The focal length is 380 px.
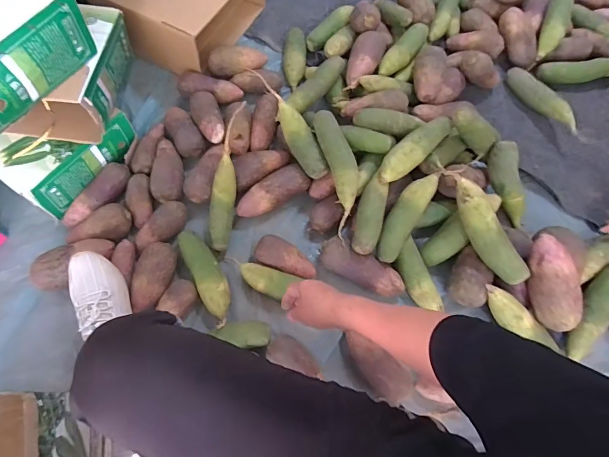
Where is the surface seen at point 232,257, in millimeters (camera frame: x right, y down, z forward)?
(-164, 62, 850)

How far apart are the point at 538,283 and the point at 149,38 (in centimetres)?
101.4

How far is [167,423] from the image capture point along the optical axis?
0.377 meters

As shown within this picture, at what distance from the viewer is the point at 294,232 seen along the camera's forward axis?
2.934 feet

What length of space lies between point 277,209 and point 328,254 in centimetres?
16.0

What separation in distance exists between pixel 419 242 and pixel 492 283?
15.6 cm

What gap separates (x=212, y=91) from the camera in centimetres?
94.5

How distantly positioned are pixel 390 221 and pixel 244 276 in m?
0.325

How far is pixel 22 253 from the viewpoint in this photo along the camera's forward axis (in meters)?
0.804

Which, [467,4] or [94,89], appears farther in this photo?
[467,4]

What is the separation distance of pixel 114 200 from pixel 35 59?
0.357 metres

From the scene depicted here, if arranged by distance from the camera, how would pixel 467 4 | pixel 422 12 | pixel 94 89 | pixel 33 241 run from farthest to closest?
pixel 467 4 → pixel 422 12 → pixel 33 241 → pixel 94 89

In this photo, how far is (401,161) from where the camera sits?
81.3 cm

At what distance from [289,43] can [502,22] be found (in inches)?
23.34

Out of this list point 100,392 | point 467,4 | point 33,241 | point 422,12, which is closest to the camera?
point 100,392

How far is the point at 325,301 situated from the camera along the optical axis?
528 millimetres

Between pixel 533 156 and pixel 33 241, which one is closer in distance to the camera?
pixel 33 241

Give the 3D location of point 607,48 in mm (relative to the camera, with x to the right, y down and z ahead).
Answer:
(812, -495, 1128)

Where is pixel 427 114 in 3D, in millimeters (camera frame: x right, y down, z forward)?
(279, -267, 920)

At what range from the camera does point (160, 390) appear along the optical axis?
0.384m

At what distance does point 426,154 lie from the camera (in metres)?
0.841

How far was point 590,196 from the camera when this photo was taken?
100.5 centimetres

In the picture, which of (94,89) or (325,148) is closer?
(94,89)
